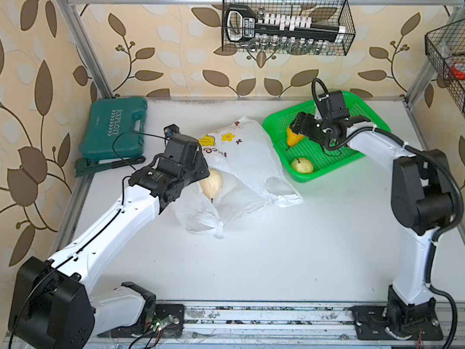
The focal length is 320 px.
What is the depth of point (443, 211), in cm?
55.2
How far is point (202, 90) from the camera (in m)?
1.248
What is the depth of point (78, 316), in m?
0.414
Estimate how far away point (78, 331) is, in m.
0.425
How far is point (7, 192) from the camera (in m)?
0.747
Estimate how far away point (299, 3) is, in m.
0.942
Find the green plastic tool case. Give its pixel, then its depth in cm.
(114, 129), 108.2 cm
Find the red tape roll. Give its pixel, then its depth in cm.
(463, 71), 83.1 cm
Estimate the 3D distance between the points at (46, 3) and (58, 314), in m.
0.838
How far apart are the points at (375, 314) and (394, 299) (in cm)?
11.3
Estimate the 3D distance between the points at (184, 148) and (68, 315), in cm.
32.3
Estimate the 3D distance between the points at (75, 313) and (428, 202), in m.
0.569
